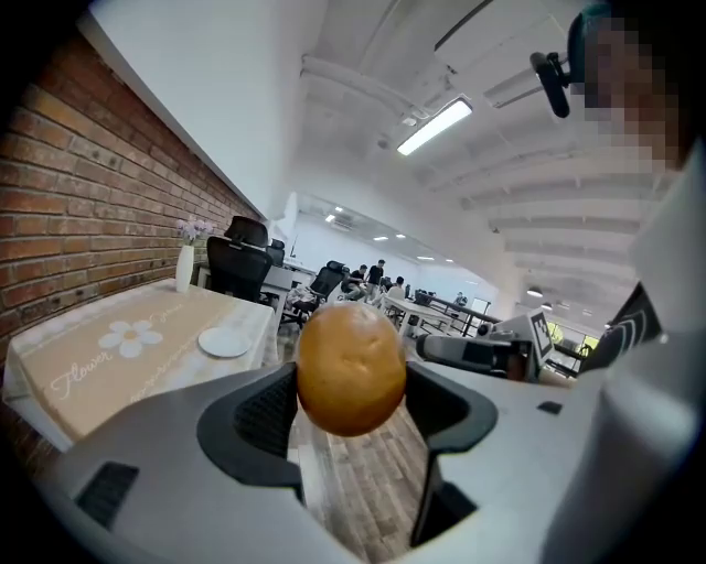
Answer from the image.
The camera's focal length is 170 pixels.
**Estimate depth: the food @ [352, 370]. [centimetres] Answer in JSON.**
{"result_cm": 8.6}

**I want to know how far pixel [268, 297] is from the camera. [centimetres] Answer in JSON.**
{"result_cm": 146.1}

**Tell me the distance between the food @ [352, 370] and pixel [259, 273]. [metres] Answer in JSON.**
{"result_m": 1.256}

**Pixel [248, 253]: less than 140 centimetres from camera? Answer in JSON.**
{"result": true}

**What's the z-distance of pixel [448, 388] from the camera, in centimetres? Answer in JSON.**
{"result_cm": 6.7}

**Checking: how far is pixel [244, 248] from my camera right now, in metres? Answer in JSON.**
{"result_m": 1.025}

